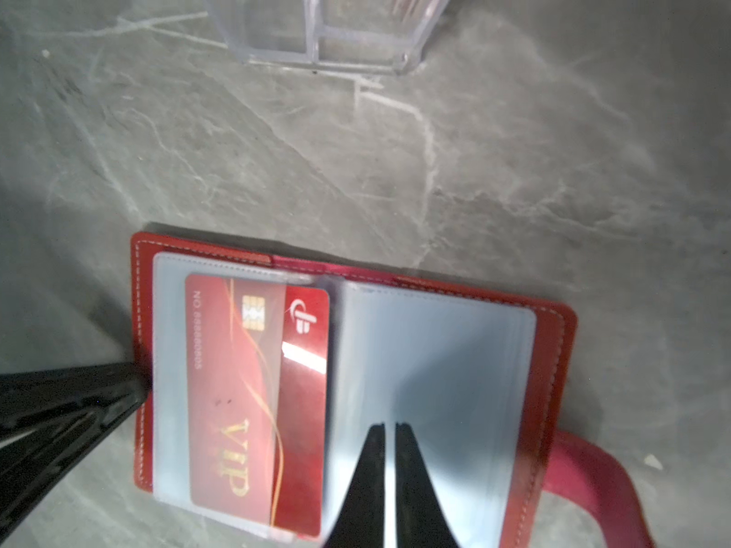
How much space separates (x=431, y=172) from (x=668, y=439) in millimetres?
110

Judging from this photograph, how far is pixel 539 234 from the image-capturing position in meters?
0.09

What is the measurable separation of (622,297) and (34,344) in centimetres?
23.2

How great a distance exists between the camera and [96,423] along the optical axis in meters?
0.12

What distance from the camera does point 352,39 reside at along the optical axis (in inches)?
3.82

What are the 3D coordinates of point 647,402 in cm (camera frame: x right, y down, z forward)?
(9.0, 3.8, 9.3)

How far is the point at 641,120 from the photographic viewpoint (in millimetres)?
82

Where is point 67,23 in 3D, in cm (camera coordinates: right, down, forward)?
(-10.9, -8.6, 12.0)

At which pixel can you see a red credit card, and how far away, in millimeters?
(251,388), 116 millimeters

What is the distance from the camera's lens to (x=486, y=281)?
0.324ft

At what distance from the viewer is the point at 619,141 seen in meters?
0.08

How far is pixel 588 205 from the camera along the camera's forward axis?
89 millimetres

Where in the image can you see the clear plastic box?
(323, 33)

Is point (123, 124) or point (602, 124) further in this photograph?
point (123, 124)

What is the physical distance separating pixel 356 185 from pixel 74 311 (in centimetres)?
13.1

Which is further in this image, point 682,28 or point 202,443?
point 202,443

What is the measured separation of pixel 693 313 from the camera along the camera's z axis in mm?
86

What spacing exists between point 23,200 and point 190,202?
3.05 inches
